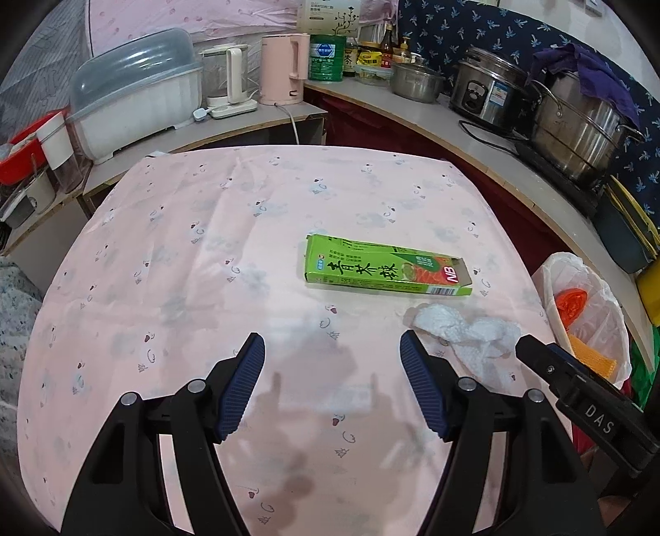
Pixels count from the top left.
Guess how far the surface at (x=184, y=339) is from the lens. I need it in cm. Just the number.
18.8

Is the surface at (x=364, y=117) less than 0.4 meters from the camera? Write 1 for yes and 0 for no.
0

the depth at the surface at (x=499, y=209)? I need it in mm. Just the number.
447

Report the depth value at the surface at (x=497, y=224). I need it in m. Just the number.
0.322

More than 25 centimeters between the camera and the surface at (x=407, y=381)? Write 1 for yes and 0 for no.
0

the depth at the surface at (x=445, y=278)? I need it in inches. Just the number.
8.9

